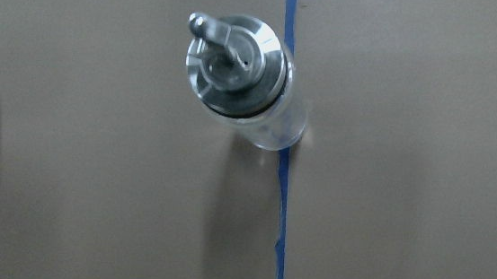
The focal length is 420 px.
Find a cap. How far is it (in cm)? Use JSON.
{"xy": [236, 59], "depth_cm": 21.3}
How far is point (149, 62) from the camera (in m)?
0.390
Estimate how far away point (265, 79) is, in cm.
22.5
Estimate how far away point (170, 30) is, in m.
0.391
